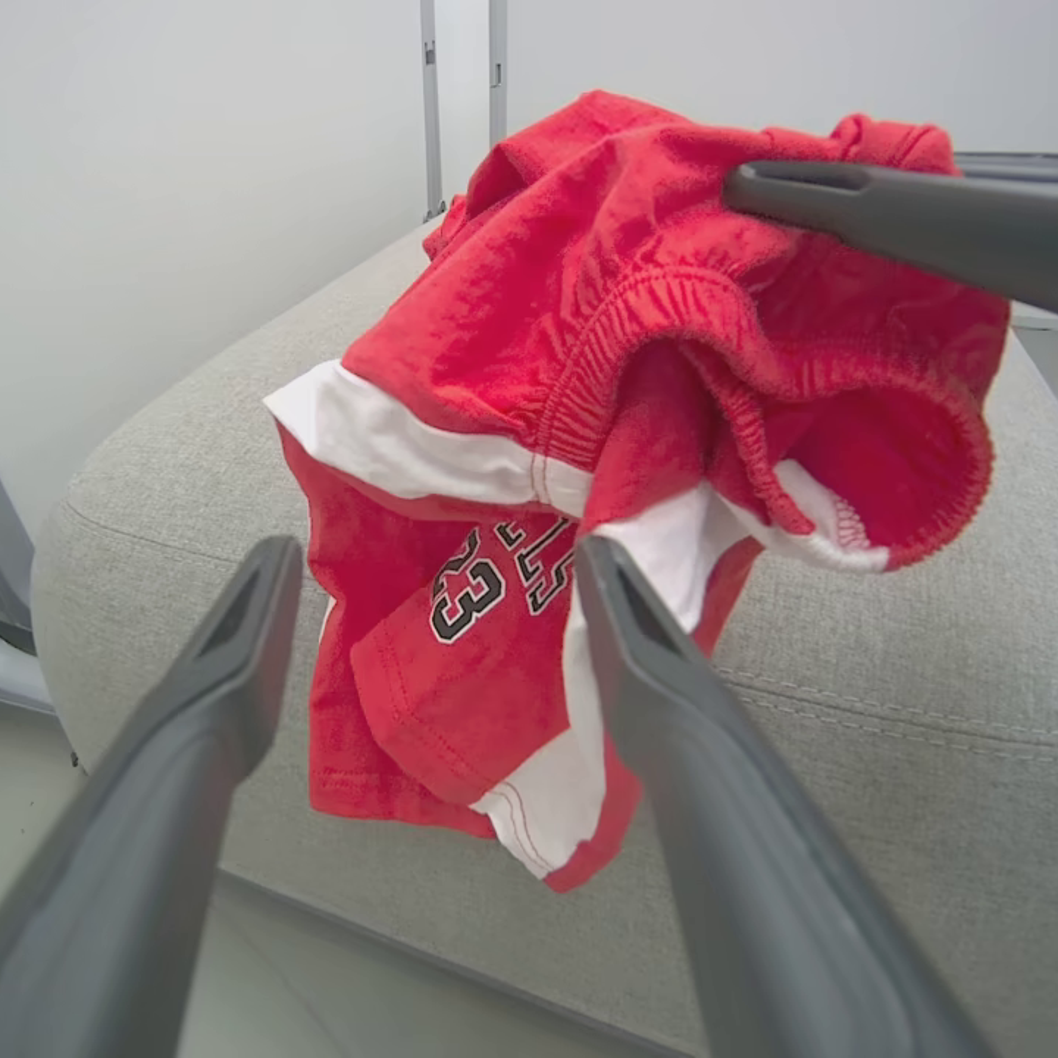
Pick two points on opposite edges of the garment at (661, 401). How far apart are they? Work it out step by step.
Physical size ≈ 25.4 cm
Edge pixels: (311, 731), (943, 136)
Apparent size = √((943 - 311)² + (731 - 136)²) = 868 px
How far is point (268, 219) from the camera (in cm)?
94.7
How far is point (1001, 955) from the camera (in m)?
0.236
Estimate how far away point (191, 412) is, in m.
0.407
